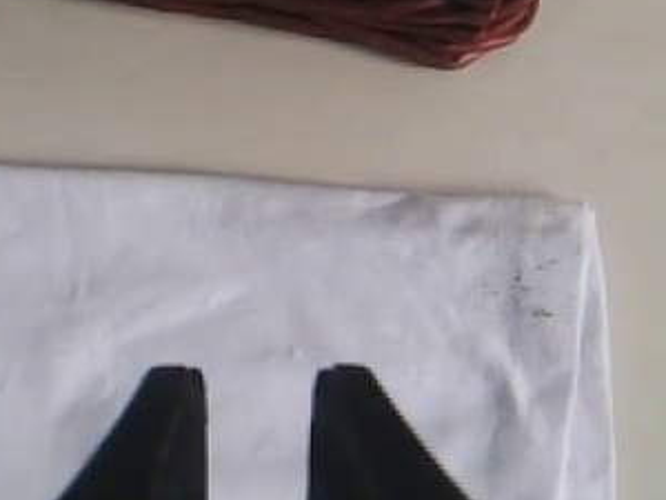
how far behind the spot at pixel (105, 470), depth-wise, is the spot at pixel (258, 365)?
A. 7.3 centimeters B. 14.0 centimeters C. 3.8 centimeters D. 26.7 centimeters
D
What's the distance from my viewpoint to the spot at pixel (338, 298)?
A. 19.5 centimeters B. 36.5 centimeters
B
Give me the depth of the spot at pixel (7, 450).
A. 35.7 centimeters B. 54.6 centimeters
A
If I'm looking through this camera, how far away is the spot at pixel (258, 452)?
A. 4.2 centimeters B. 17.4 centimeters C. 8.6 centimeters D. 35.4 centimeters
D
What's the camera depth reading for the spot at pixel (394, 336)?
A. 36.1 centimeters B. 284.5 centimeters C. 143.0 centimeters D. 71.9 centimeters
A
